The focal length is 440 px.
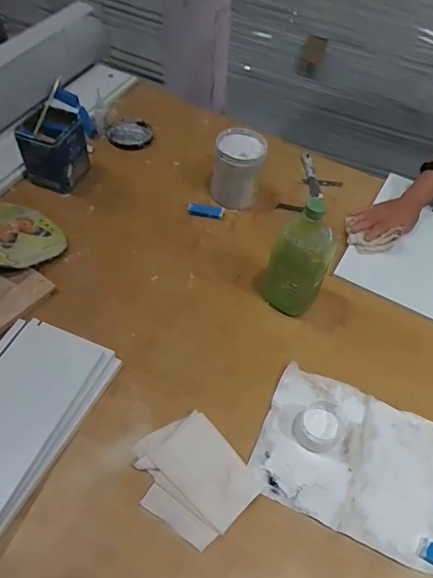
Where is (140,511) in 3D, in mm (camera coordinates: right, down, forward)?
(-97, 287, 539)

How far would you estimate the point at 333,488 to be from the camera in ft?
1.872

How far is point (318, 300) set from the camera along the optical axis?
786 mm

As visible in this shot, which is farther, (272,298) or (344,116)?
(344,116)

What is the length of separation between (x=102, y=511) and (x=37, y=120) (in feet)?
2.270

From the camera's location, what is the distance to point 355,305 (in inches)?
31.21

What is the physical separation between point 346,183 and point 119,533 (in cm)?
96.1

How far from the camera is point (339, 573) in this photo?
49.8 cm

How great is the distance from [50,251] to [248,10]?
3.231ft

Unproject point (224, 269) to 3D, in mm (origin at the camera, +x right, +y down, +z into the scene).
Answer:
(16, -34, 813)

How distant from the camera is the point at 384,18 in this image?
4.452ft

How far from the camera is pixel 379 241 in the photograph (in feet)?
2.805

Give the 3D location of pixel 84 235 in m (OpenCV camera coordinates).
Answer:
(-0.241, -0.094, 0.817)

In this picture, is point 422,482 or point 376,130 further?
point 376,130

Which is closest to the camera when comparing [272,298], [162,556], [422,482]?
[162,556]

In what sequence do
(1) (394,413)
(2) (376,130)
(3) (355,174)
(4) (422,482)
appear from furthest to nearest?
(2) (376,130), (3) (355,174), (1) (394,413), (4) (422,482)

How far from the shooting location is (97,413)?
620 millimetres

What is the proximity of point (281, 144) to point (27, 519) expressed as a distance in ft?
2.817

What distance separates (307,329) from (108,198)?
47.1cm

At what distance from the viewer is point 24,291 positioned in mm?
738

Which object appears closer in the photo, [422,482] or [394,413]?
[422,482]

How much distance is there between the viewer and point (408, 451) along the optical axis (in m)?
0.603

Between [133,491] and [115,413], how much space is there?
0.117 m
